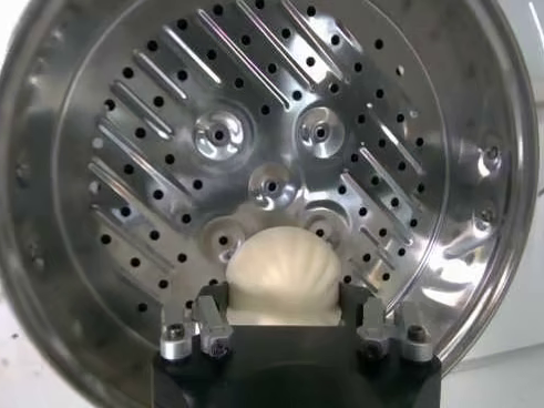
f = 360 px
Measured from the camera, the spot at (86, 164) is 226 mm away.
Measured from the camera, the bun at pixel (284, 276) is 231 mm away.
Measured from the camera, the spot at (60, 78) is 189 mm away.
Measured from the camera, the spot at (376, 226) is 280 mm away.
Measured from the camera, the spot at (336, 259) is 241 mm away.
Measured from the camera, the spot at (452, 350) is 227 mm away.
